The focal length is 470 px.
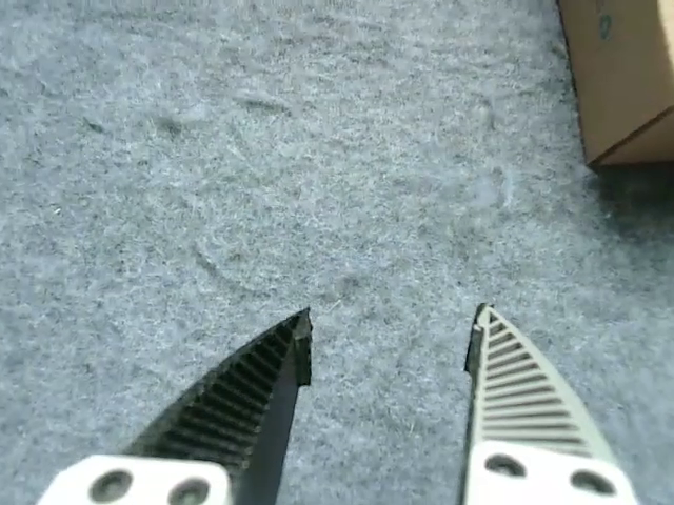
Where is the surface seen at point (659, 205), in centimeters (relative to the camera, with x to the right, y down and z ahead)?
(11.1, -1.6, 16.5)

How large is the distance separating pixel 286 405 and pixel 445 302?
7.3 cm

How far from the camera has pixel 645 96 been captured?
0.132 meters

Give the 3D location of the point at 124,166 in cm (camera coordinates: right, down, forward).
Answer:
(-7.8, -3.2, 17.6)

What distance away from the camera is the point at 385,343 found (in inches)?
6.32

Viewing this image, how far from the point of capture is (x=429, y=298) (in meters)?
0.163

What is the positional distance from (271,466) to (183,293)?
0.086 m

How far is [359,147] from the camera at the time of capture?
0.568 feet

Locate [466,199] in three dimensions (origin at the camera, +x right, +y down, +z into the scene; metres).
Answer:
(0.045, -0.019, 0.168)

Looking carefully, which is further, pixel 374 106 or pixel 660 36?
pixel 374 106

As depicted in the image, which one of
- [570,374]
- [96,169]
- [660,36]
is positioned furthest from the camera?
[96,169]

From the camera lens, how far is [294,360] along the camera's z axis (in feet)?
0.385

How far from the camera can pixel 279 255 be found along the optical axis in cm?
16.8

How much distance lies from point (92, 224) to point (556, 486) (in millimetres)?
165

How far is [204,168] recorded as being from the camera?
17.5 cm

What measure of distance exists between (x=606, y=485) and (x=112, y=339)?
151 mm

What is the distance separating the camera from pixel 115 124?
0.179 m

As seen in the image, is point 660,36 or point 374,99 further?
point 374,99

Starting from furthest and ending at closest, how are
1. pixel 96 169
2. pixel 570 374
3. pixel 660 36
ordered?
1. pixel 96 169
2. pixel 570 374
3. pixel 660 36

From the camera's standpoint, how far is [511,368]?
101mm

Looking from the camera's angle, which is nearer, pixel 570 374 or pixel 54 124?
pixel 570 374

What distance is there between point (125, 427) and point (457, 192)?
0.139 metres

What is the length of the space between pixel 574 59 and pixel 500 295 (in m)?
0.090
